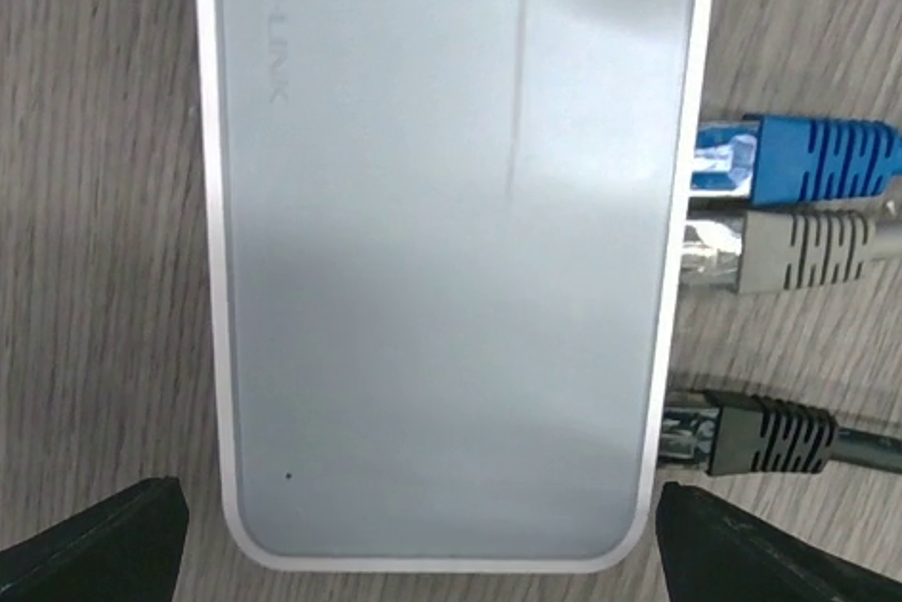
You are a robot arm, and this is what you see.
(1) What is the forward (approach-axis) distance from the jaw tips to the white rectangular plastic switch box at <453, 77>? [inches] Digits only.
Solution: 0.9
